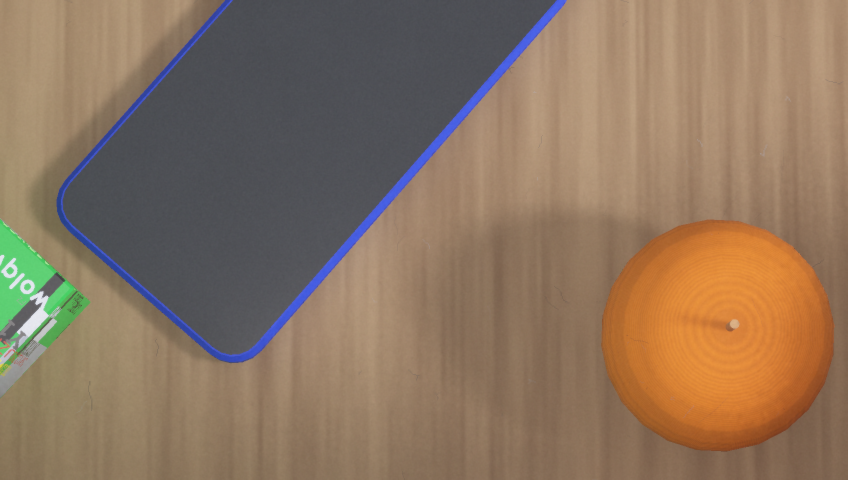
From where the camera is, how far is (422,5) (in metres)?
0.824

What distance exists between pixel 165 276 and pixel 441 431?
9.2 centimetres

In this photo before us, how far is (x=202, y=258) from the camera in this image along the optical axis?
0.815 meters

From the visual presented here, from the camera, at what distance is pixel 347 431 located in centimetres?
81.8

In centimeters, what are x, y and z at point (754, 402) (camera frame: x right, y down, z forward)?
(9.0, 4.4, 76.6)

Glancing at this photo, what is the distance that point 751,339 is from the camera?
2.502ft

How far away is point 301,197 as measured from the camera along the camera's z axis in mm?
817

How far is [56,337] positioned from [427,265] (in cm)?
11.0

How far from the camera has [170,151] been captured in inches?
32.22

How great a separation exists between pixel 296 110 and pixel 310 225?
0.112 ft

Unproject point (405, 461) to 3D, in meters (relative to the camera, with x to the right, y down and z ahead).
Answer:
(-0.005, 0.065, 0.817)

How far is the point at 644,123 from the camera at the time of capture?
829 mm

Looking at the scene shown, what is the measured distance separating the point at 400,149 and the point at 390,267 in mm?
35

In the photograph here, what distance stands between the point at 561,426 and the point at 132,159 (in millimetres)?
147

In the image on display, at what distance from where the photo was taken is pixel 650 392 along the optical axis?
0.772 metres

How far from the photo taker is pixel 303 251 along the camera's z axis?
816mm

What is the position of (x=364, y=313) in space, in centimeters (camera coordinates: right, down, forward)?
(-1.7, 2.2, 82.2)
